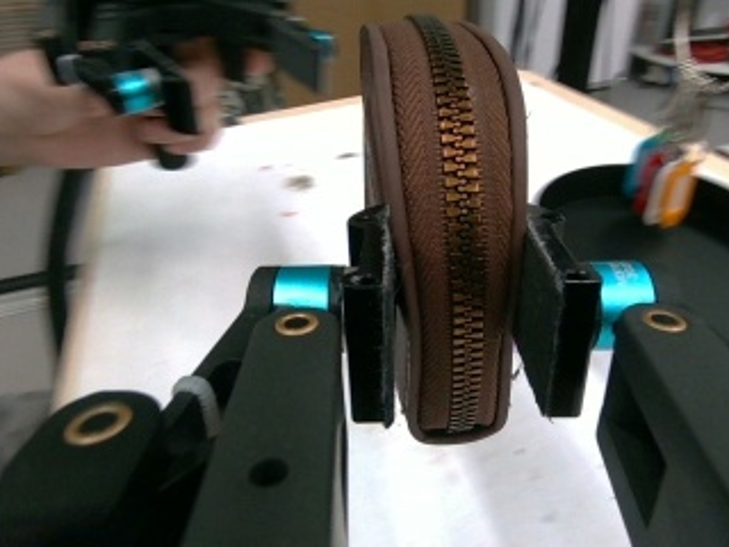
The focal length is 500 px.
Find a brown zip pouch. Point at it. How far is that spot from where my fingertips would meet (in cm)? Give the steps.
Where the fingertips would meet: pixel (451, 301), depth ≈ 11.2 cm
Brown zip pouch: pixel (440, 83), depth ≈ 9.4 cm
Ahead = object depth − fingertip depth = 9.4 − 11.2 = -1.8 cm
Right of the fingertips ≈ -0.3 cm
Down from the fingertips ≈ -4.3 cm
Straight-line distance = √(ahead² + right² + down²) = √((-1.8)² + (-0.3)² + (-4.3)²) = 4.7 cm
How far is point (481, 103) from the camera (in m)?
0.094
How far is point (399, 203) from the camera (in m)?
0.094
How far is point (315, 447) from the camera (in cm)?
5.1
